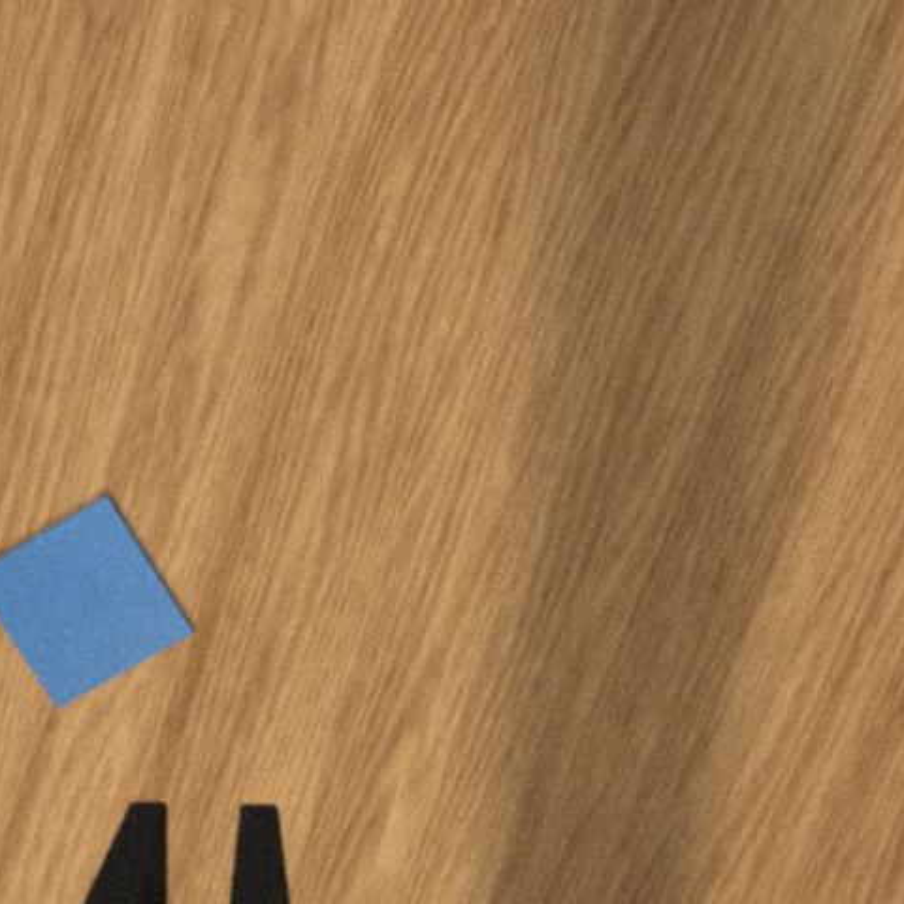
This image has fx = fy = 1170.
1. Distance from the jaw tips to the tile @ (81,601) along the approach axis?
8.3 inches
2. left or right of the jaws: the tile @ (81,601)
left
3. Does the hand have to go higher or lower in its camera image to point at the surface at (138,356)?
up
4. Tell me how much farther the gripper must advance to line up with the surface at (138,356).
8.4 inches
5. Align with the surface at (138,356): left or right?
left
